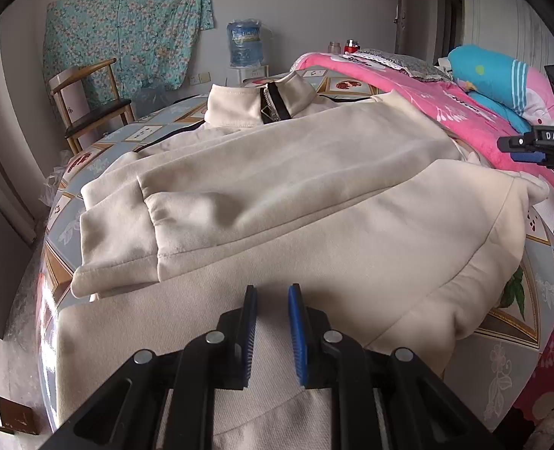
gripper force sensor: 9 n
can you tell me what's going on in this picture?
a cream-coloured garment is spread out on a patterned surface in a room, with dark gripper fingers reaching in from the bottom and another dark gripper at the right edge.

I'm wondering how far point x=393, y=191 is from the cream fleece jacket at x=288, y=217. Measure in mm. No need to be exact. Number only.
94

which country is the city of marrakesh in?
marrakesh is in morocco.

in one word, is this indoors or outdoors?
indoors

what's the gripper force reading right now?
9 n

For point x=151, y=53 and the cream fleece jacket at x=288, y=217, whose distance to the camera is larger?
point x=151, y=53

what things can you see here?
cream garment, dark grippers, wooden chair, water jug, teal curtain, pink fabric, pillows

